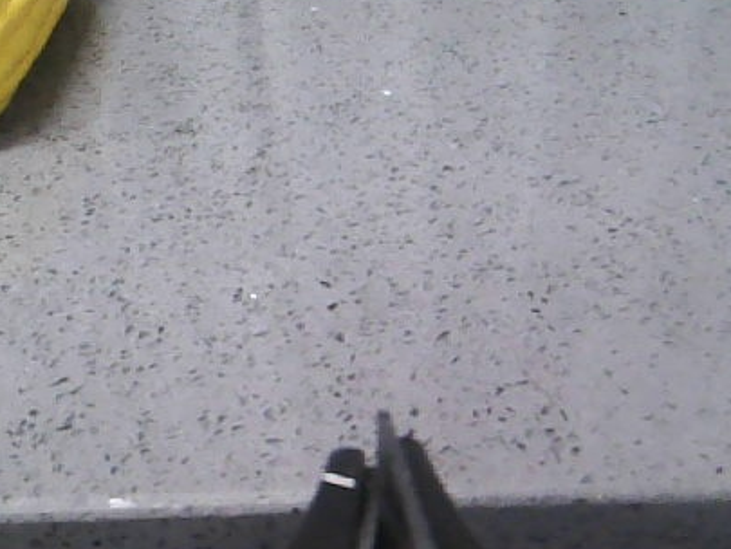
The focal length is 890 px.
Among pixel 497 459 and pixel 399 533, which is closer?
pixel 399 533

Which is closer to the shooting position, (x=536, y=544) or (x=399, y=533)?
(x=399, y=533)

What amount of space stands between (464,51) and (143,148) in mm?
118

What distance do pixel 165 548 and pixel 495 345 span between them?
0.080 metres

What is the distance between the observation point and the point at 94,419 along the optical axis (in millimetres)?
185

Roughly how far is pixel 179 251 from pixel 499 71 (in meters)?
0.133

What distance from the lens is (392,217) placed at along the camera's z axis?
0.776 ft

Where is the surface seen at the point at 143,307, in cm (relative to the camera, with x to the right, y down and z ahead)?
(-5.3, 0.8, 21.3)

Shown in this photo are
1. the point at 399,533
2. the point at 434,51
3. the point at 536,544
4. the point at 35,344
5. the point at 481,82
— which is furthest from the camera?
the point at 434,51

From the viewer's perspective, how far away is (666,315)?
0.200 metres

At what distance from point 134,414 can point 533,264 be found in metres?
0.099

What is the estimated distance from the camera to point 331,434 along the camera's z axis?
17.9 cm

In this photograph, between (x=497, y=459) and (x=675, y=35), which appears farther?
(x=675, y=35)

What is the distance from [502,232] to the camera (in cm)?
22.8

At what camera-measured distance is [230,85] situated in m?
0.305

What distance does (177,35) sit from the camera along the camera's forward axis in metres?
0.341

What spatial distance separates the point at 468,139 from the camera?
26.5cm

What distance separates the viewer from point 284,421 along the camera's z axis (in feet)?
0.597

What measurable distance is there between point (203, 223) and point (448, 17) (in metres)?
0.151

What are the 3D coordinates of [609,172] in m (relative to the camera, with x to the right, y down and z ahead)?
(0.068, -0.028, 0.247)

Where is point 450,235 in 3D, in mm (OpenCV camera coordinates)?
(22, -10, 228)

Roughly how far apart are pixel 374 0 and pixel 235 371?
21.2 cm

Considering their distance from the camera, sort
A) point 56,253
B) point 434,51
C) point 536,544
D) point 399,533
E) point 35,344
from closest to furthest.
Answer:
point 399,533
point 536,544
point 35,344
point 56,253
point 434,51
